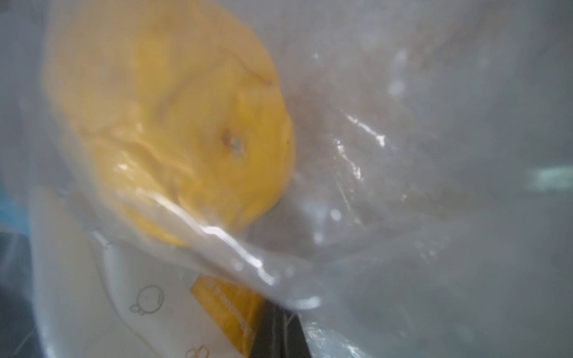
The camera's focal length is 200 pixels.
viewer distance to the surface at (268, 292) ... 9cm
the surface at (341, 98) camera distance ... 7cm
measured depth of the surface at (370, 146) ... 7cm
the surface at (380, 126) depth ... 7cm
